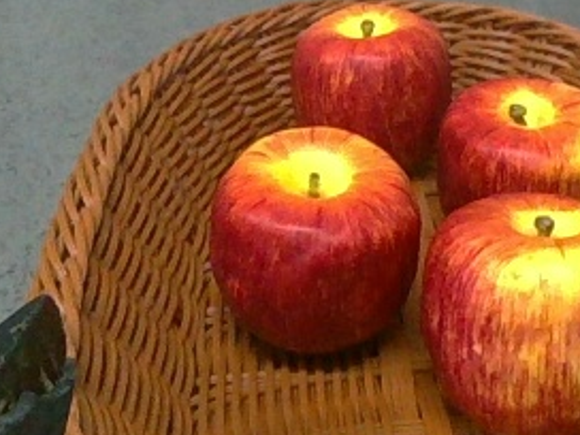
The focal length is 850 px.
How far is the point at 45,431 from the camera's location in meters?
0.095

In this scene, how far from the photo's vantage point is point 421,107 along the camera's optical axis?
13.48 inches

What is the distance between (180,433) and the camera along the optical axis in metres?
0.259

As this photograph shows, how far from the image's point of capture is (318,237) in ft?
0.819

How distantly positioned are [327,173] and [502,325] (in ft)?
0.245

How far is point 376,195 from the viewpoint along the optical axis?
26.0cm

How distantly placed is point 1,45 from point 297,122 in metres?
0.244

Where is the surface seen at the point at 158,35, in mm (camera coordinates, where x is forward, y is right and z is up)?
(537, -83, 116)

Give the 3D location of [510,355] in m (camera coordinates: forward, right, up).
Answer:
(0.228, 0.059, -0.036)

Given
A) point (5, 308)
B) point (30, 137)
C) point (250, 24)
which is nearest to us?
point (5, 308)

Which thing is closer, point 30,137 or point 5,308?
point 5,308

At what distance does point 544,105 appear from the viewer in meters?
0.312

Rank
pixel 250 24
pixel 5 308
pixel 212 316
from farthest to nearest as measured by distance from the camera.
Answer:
1. pixel 250 24
2. pixel 5 308
3. pixel 212 316

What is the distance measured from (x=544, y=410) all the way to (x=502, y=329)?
26 mm

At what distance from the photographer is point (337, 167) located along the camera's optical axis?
27.2 centimetres

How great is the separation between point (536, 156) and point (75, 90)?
27.9 centimetres

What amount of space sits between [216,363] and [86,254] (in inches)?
2.45

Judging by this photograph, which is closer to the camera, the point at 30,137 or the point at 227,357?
the point at 227,357

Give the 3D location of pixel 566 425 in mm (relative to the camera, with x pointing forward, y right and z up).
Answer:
(235, 76, -56)

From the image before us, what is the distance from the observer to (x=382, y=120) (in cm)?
33.9

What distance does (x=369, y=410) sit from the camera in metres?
0.274

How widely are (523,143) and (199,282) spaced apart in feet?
0.419

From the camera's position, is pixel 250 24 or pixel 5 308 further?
pixel 250 24
